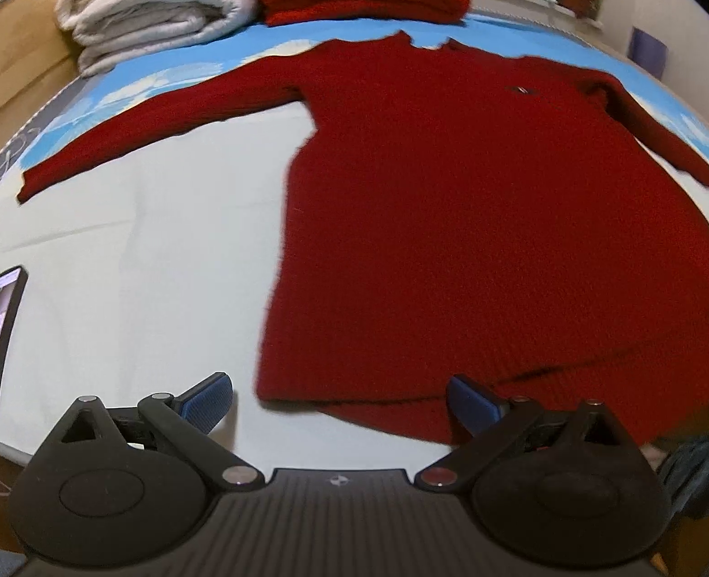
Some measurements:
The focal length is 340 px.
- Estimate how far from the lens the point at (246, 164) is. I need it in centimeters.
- 27.9 cm
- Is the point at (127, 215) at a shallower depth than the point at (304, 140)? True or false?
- true
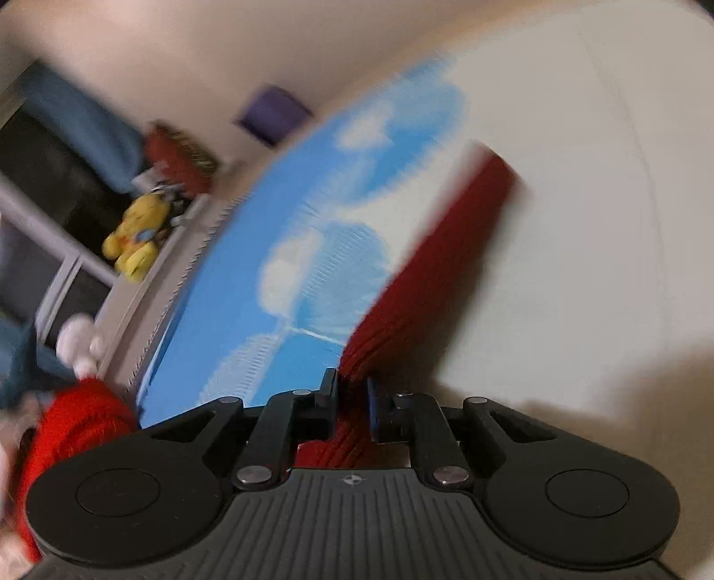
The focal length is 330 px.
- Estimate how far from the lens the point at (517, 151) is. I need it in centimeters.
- 22.9 cm
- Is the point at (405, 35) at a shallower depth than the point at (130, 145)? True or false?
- true
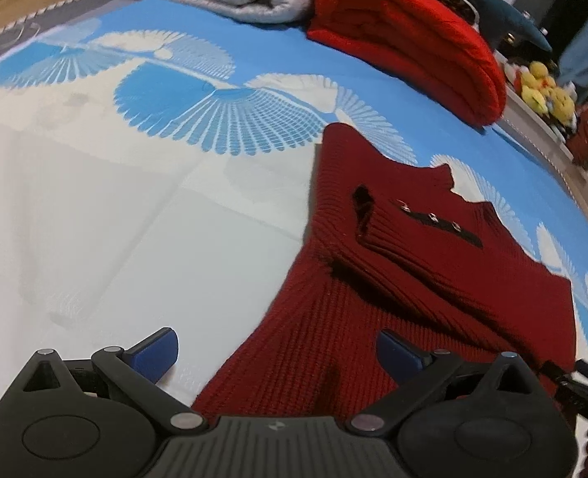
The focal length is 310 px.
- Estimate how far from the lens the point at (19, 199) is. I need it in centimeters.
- 18.3 cm
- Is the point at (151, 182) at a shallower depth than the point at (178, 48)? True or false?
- true
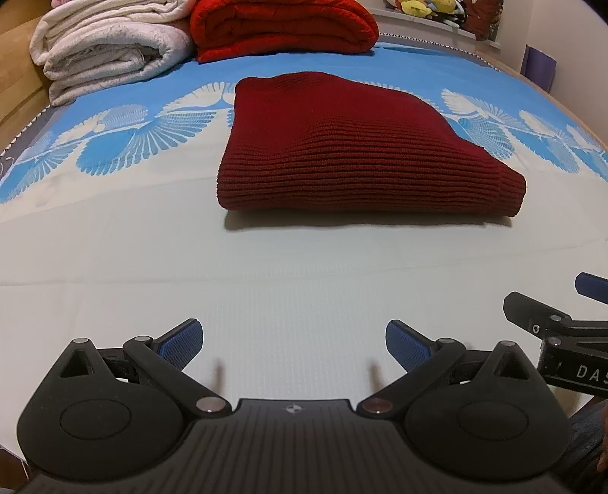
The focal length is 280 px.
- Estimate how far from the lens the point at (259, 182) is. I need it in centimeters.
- 24.8 cm
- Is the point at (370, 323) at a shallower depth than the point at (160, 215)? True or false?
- true
